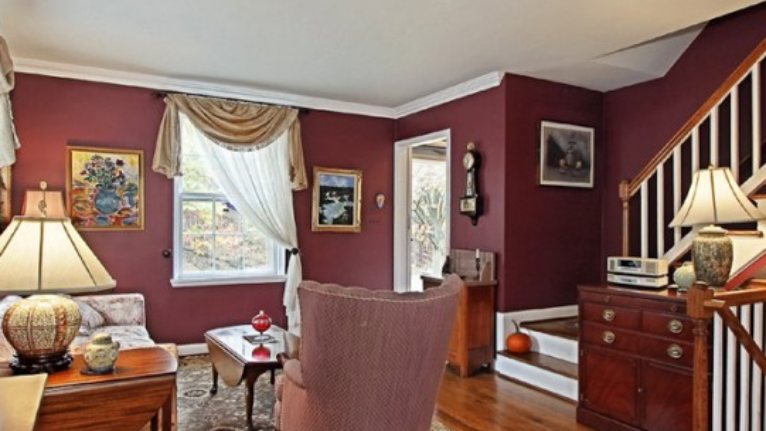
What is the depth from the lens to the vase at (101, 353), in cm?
188.7
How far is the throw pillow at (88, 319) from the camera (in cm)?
395.3
